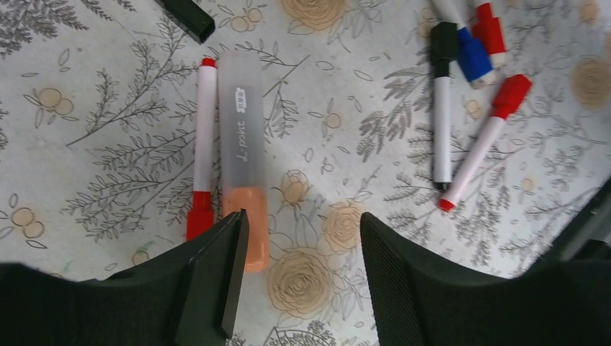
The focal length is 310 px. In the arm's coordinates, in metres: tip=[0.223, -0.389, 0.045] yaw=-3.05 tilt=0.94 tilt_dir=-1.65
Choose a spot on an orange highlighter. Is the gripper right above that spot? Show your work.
Orange highlighter: at (241, 97)
Where the gripper would land: (290, 210)
Offset right in the picture: about -0.029 m
Offset up in the picture: about 0.060 m
Picture right, in the arm's axes = (cos(yaw), sin(yaw)) = (cos(-3.05), sin(-3.05)) = (-0.996, -0.091)
Picture up, in the arm's axes = (-sin(yaw), cos(yaw)) = (0.091, -0.996)
Move = offset right * picture right + offset up * picture up = -0.029 * (-0.996, -0.091) + 0.060 * (0.091, -0.996) = (0.034, -0.057) m
Goal = tip + move = (0.223, -0.389) + (0.034, -0.057) = (0.257, -0.446) m
Distance to move = sqrt(0.034^2 + (-0.057)^2) = 0.066 m
Lined up (within 0.02 m)? 0.066 >= 0.02, so no
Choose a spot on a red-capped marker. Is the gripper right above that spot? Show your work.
Red-capped marker: at (516, 86)
Where the gripper would land: (290, 210)
Offset right in the picture: about 0.149 m
Offset up in the picture: about 0.082 m
Picture right, in the arm's axes = (cos(yaw), sin(yaw)) = (cos(-3.05), sin(-3.05)) = (-0.996, -0.091)
Picture up, in the arm's axes = (-sin(yaw), cos(yaw)) = (0.091, -0.996)
Move = offset right * picture right + offset up * picture up = 0.149 * (-0.996, -0.091) + 0.082 * (0.091, -0.996) = (-0.141, -0.095) m
Goal = tip + move = (0.223, -0.389) + (-0.141, -0.095) = (0.082, -0.484) m
Distance to move = sqrt((-0.141)^2 + (-0.095)^2) = 0.170 m
Lined up (within 0.02 m)? 0.170 >= 0.02, so no
